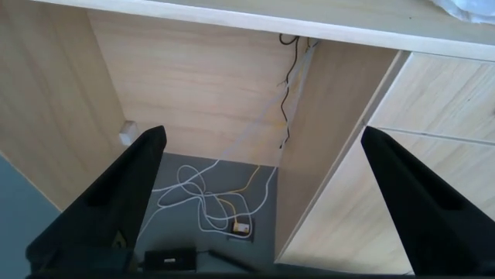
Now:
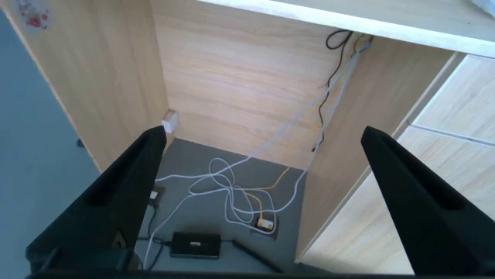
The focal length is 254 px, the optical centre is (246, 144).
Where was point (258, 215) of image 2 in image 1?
[233, 219]
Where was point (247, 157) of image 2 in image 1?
[215, 161]
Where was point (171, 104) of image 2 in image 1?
[127, 114]
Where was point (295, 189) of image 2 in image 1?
[266, 188]
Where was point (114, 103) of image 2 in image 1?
[55, 125]
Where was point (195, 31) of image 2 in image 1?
[140, 36]
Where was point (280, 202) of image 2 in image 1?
[254, 203]
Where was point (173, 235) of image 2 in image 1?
[145, 255]
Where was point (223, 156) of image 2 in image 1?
[190, 163]
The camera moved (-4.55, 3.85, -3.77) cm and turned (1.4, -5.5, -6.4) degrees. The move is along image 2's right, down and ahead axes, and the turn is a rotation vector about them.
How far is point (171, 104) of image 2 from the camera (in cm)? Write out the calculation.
Same point in image 1: (127, 114)
Lens distortion: small
With the camera's turn undone = (127, 114) rotated by (-1.4, 5.5, 6.4) degrees = (159, 110)
Parallax in x = 159 - 171 = -12 px
Pixels from centre = 159 - 246 = -87 px
Depth = (focal length · move right - pixels from centre · move ahead) / parallax = (254 · (-4.55) - (-87) · (-3.77)) / (-12) = (-1155.7 - 327.99) / (-12) = -1483.69 / (-12) = 123.6 cm
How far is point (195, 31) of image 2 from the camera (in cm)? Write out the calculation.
Same point in image 1: (140, 36)
Lens distortion: small
With the camera's turn undone = (140, 36) rotated by (-1.4, 5.5, 6.4) degrees = (180, 37)
Parallax in x = 180 - 195 = -15 px
Pixels from centre = 180 - 246 = -66 px
Depth = (focal length · move right - pixels from centre · move ahead) / parallax = (254 · (-4.55) - (-66) · (-3.77)) / (-15) = (-1155.7 - 248.82) / (-15) = -1404.52 / (-15) = 93.6 cm
